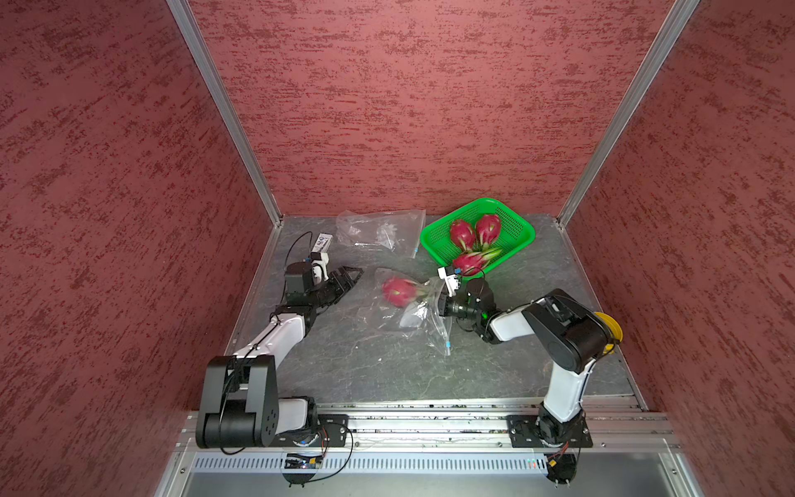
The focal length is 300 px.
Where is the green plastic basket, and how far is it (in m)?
(516, 232), 1.127 m
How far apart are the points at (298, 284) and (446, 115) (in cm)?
66.0
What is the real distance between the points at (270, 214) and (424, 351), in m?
0.825
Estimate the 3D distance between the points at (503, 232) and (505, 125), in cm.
40.2
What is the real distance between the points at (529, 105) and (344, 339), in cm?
90.2
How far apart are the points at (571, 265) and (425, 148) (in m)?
0.684
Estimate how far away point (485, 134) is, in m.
0.975
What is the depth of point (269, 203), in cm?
118.1
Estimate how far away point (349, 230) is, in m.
1.137
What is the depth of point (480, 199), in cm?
116.5
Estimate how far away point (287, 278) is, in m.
0.683
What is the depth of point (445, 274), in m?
0.866
